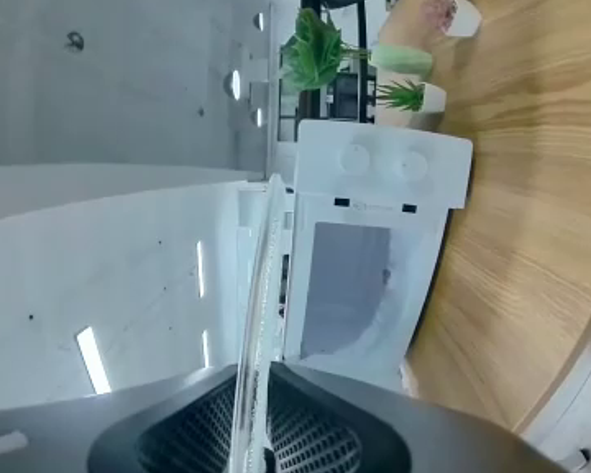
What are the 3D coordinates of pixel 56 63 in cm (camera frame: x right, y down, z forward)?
(-163.6, -127.9, 107.6)

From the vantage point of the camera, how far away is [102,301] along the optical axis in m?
2.40

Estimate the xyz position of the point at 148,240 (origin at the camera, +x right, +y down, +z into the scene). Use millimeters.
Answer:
(-2146, 49, 3256)

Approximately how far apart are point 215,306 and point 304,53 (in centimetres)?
582.2

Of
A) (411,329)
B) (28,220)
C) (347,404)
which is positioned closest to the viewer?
(347,404)

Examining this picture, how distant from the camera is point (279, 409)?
9.4 centimetres

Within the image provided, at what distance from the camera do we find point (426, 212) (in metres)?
0.37

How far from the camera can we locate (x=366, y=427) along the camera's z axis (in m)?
0.06

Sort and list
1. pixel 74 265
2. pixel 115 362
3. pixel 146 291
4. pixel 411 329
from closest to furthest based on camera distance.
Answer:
pixel 411 329, pixel 74 265, pixel 115 362, pixel 146 291

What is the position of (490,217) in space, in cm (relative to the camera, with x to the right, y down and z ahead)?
(26.2, -2.7, 29.7)

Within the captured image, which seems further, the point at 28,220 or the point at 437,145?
the point at 28,220

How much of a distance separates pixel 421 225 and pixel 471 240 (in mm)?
79

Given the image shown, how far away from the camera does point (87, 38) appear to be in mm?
1291

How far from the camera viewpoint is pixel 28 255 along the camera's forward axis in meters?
1.46

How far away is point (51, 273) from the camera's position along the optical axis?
5.652 ft

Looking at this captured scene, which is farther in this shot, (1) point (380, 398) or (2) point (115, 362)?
(2) point (115, 362)

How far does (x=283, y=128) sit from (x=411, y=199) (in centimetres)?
685.4

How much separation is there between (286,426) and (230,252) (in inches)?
223.82

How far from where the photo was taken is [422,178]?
0.32 metres

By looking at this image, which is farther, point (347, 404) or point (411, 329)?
point (411, 329)

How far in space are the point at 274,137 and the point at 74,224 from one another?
18.246ft

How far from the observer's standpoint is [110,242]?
2524 mm

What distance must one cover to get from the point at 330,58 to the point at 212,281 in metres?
5.57
